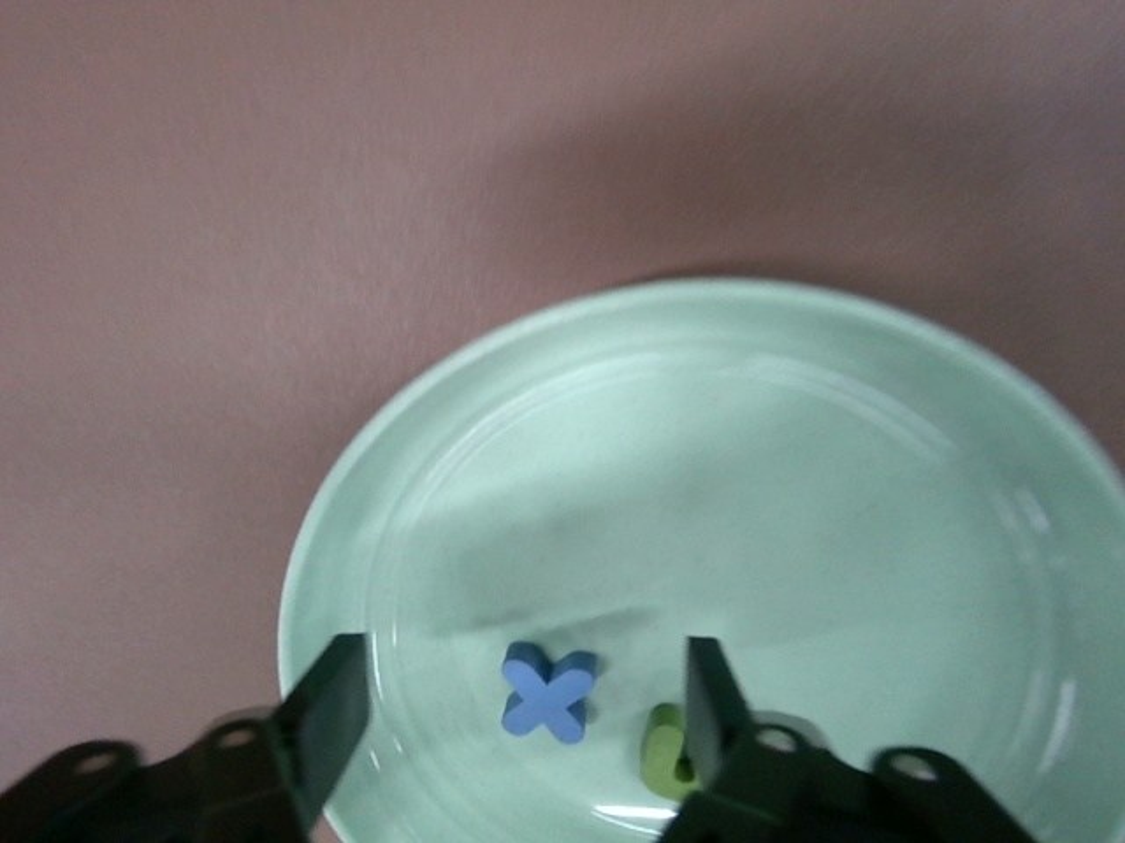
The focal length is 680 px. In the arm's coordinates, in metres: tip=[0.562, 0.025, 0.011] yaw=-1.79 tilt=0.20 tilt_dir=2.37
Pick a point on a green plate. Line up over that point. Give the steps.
Green plate: at (844, 457)
Going straight down, the gripper lands at: (532, 660)
Error right in the image ~ 0.074 m
Error up in the image ~ 0.054 m
Image right, in the arm's axes = (cos(yaw), sin(yaw)) = (cos(-1.79), sin(-1.79)) = (-0.217, -0.976)
Image up, in the arm's axes = (-sin(yaw), cos(yaw)) = (0.976, -0.217)
Move = error right * image right + error up * image up = 0.074 * (-0.217, -0.976) + 0.054 * (0.976, -0.217) = (0.037, -0.084) m
Target = tip + move = (0.562, 0.025) + (0.037, -0.084) = (0.599, -0.059) m
Distance to move = sqrt(0.037**2 + (-0.084)**2) = 0.092 m
Lined up before the move (within 0.02 m)? 0.092 >= 0.02, so no
